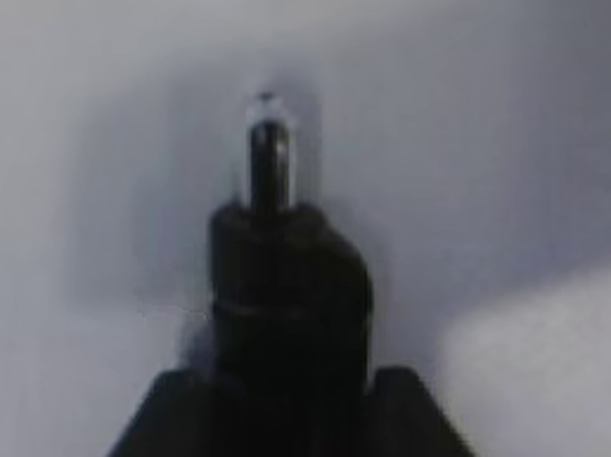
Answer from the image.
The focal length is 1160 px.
If you stretched a string from point <93, 446> straight to point <233, 192>, how long would it be?
A straight line from point <93, 446> to point <233, 192> would be 3 cm long.
how far is point <605, 209> from point <129, 22> in real life
The distance of point <129, 22> from point <605, 209> is about 5 cm.
does point <88, 420> exceed 30 cm in distance from the camera
True or false?
False.
Measure how far point <313, 342> and point <88, 420> are from each other.
The vector from point <313, 342> to point <88, 420> has a length of 3 cm.
From the camera, how far is point <93, 446>?
Measured from the camera, point <93, 446> is 13 cm away.
So how far away from us is point <605, 209> in this picture?
The camera's distance to point <605, 209> comes out to 12 cm.
